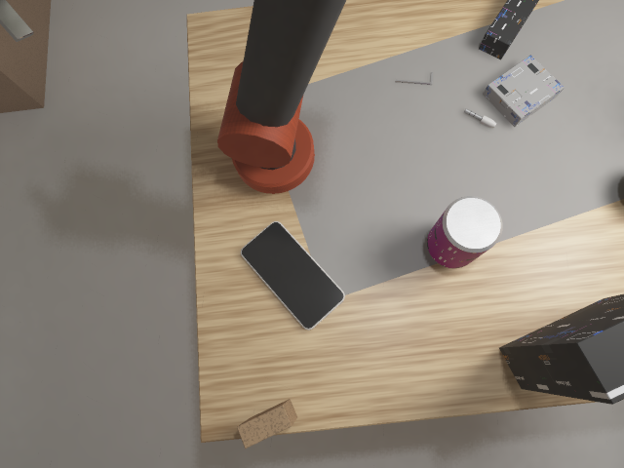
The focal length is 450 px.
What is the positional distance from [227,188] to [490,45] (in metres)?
0.482

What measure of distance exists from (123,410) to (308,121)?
1104 millimetres

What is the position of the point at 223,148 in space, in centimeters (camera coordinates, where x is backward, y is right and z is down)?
(-59.0, -11.5, -11.1)

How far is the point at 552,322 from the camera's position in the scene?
2.069 ft

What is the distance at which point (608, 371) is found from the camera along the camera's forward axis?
16.30 inches

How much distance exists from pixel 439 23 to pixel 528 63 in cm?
16.5

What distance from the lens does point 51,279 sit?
4.855 feet

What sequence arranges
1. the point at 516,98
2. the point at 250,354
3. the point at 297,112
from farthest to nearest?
the point at 516,98, the point at 250,354, the point at 297,112

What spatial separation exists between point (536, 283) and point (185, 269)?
3.602ft

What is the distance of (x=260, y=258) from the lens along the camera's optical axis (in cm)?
66.8

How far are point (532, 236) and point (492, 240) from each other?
0.151 meters

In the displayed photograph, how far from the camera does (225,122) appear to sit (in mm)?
561

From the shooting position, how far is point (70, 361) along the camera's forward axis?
140.6 centimetres

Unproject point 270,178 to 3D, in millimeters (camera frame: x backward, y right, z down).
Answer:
(-672, -62, -82)

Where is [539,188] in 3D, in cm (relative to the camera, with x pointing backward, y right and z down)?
(-68.2, 34.4, -6.8)

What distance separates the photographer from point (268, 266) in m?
0.664

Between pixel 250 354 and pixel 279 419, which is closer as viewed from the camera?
pixel 279 419

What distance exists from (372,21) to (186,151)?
3.178 feet

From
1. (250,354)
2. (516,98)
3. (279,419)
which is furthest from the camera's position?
(516,98)

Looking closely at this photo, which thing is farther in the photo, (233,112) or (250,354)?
(250,354)

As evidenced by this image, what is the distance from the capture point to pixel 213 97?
0.755 m

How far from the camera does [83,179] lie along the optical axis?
1.569 meters
